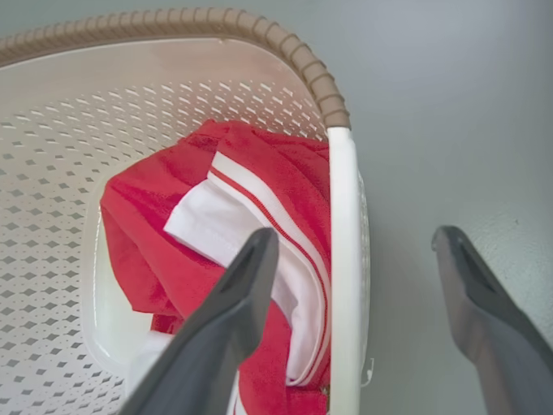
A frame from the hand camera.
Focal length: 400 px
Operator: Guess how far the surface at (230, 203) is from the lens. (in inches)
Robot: Roughly 8.8 in from the viewpoint.
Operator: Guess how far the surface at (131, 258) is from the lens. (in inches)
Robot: Roughly 10.2 in from the viewpoint.
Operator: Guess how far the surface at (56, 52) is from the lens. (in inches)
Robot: Roughly 8.8 in from the viewpoint.
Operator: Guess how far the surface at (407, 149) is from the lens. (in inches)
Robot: Roughly 10.1 in from the viewpoint.
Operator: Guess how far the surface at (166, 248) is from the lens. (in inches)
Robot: Roughly 8.9 in from the viewpoint.
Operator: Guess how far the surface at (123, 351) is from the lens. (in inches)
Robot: Roughly 13.0 in from the viewpoint.
